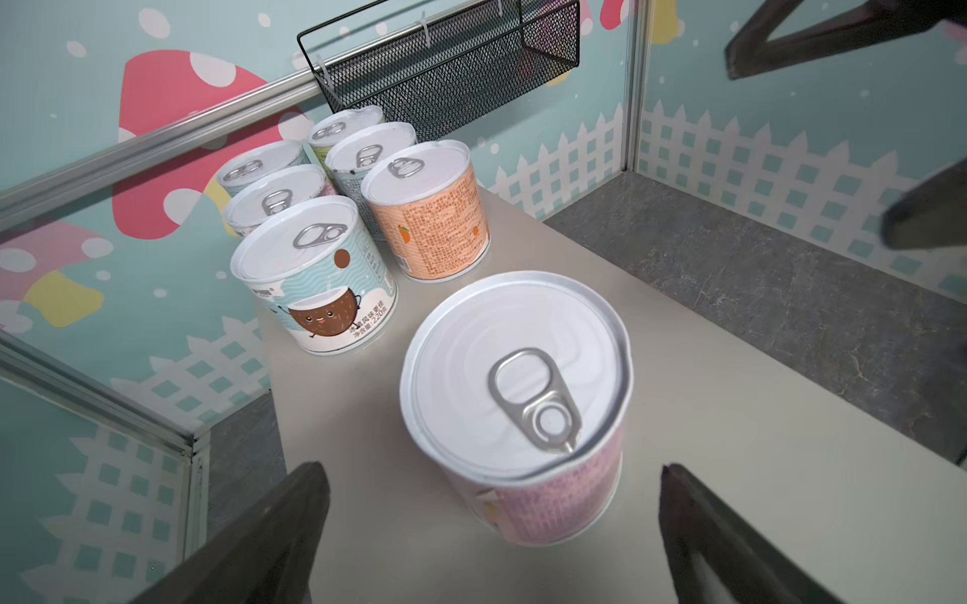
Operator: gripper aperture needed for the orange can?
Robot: 7 centimeters
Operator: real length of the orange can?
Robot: 10 centimeters
